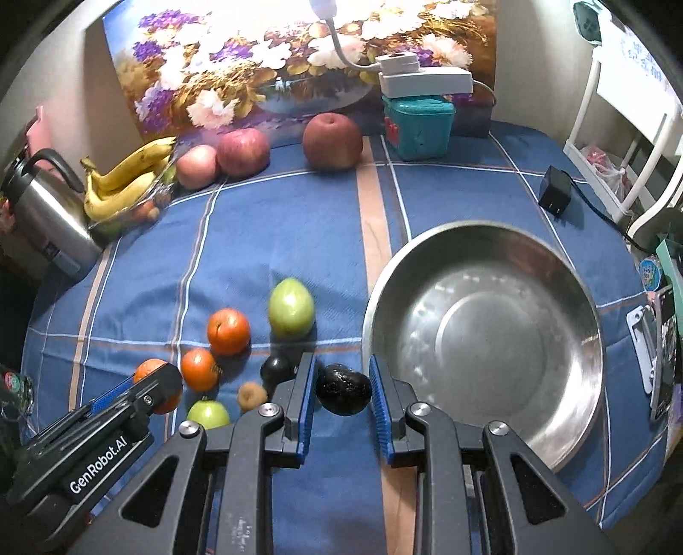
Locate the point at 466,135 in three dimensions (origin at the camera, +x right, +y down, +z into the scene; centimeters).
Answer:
(20.5, -25.7, 33.1)

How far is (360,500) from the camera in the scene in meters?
0.153

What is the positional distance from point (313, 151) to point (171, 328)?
25.8 centimetres

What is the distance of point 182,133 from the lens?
31.2 cm

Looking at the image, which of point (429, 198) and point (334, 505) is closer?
point (334, 505)

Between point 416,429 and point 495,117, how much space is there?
1.823 feet

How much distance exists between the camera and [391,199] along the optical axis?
0.271 m

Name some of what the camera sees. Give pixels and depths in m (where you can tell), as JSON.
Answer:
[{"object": "steel kettle", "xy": [47, 222]}, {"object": "wide steel bowl", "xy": [589, 342]}, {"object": "blue plaid cloth", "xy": [299, 222], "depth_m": 0.271}]

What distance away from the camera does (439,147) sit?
0.953 feet

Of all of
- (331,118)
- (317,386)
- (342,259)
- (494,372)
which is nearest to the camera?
(317,386)

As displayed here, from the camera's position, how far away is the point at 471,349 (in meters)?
0.198

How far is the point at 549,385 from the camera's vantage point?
169mm

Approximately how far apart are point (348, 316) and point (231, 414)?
0.436 feet

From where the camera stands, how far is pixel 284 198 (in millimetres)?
293

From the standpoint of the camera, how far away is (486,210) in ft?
0.844

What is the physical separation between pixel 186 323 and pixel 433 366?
23.8 centimetres

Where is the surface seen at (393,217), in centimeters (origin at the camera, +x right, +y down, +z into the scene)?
(5.5, -7.8, 25.8)

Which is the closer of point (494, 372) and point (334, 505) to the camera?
point (334, 505)
